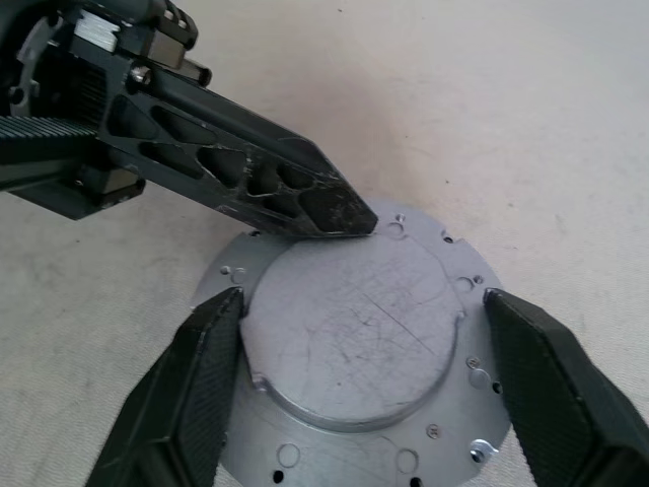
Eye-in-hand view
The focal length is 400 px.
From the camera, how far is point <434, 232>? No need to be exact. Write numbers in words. Twelve centimetres
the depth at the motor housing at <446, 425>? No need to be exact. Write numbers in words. Nine centimetres
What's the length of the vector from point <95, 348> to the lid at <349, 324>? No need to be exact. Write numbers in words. Nine centimetres
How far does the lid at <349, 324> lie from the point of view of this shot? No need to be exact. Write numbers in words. Ten centimetres
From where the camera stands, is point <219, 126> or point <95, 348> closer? Point <219, 126>
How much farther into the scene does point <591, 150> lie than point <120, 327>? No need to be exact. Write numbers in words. Five centimetres
